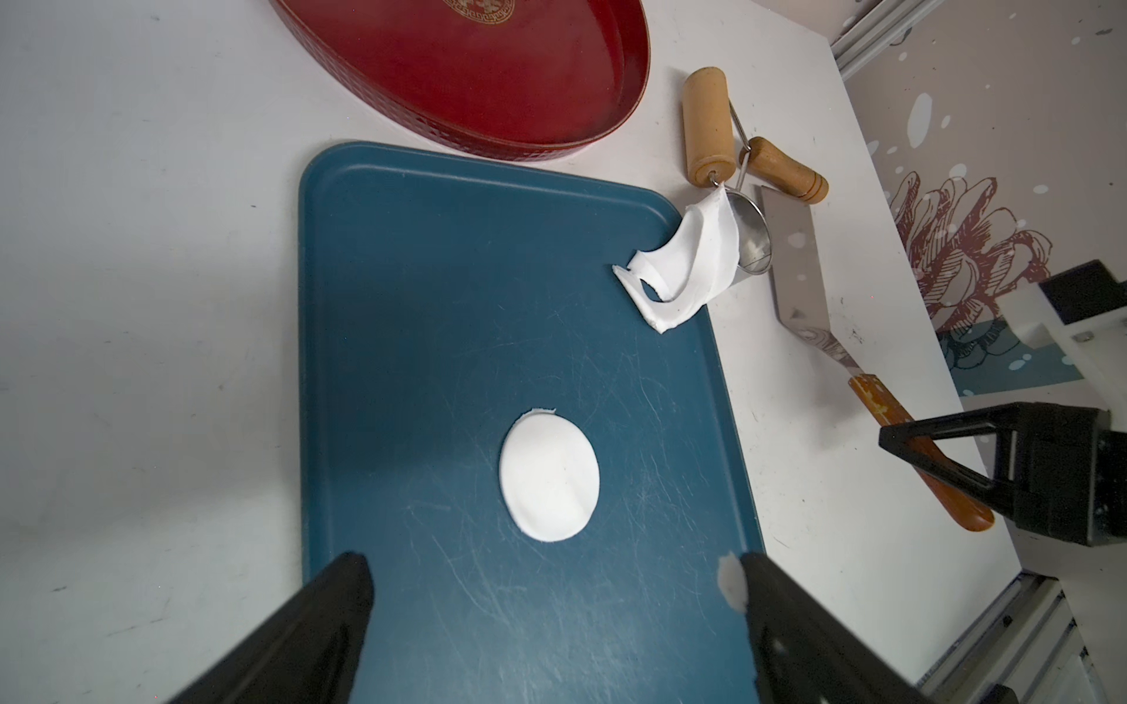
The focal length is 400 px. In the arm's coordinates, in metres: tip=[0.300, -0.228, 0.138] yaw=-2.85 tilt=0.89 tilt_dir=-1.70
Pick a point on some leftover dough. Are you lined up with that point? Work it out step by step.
Leftover dough: at (675, 273)
Going straight down, the gripper lands at: (449, 525)
Error right in the picture ≈ 0.157 m
Error up in the picture ≈ 0.163 m
Picture right, in the arm's axes = (cos(yaw), sin(yaw)) = (cos(-2.85), sin(-2.85)) = (-0.958, -0.287)
Picture up, in the arm's axes = (-sin(yaw), cos(yaw)) = (0.287, -0.958)
Move = error right × picture right + error up × picture up = 0.157 × (-0.958, -0.287) + 0.163 × (0.287, -0.958) = (-0.104, -0.201) m
Goal = tip + move = (0.300, -0.228) + (-0.104, -0.201) = (0.196, -0.429) m
Length of the move = √((-0.104)² + (-0.201)²) = 0.226 m
Lined up (within 0.02 m)? 0.226 ≥ 0.02, so no
